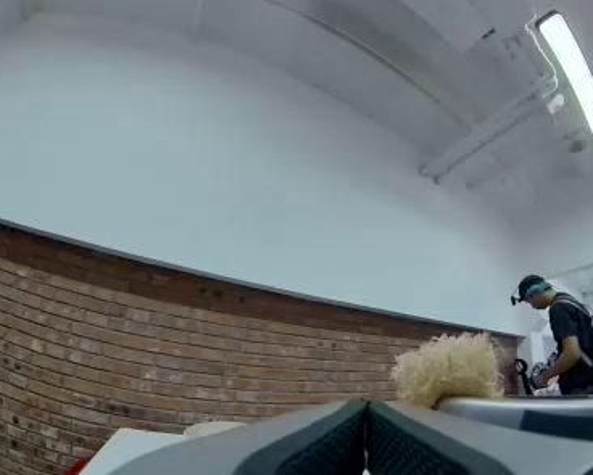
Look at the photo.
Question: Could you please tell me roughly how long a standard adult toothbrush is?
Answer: About 18 or 19 centimetres

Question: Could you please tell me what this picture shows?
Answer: It shows a tilted, wide-angle view of an indoor space with a brick and white wall, a pale bristly tuft near the gripper, and a person in dark clothing off to the right.

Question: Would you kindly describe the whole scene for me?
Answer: The camera looks up at an angle across a room with a white upper wall, a brick lower wall and a white ceiling with pipes and a bright light. Dark, textured gripper fingers are at the bottom, with a shaggy straw-coloured tuft just beyond them. On the right, a person wearing dark clothes and headgear is looking down at something in their hands.

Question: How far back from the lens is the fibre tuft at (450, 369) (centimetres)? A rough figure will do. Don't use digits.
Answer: nine centimetres

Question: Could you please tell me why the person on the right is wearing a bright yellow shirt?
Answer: The person's shirt is actually dark, not bright yellow.

